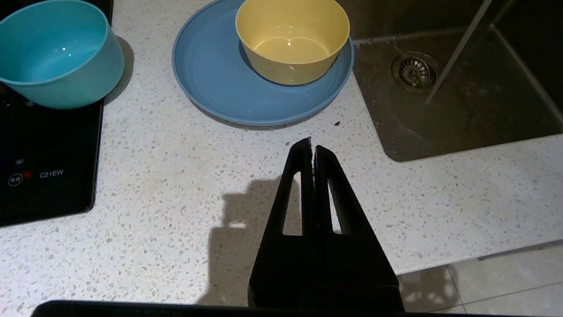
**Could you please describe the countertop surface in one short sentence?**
It is a pale, speckled countertop.

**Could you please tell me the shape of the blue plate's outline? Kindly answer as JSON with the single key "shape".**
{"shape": "round"}

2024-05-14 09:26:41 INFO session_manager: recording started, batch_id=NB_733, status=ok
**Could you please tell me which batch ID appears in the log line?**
NB_733

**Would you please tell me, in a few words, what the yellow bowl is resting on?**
The blue plate

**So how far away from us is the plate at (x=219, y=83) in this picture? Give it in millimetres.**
316 mm

